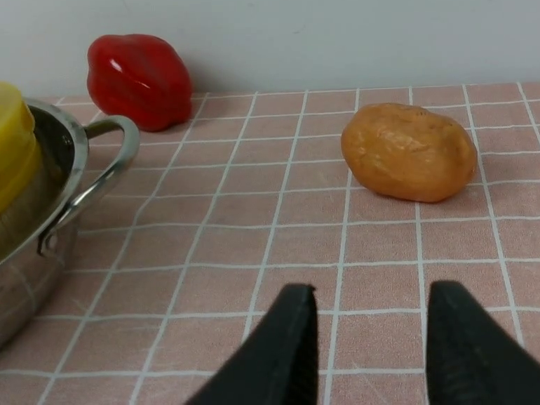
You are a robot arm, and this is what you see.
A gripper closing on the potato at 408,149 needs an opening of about 6.0 cm.
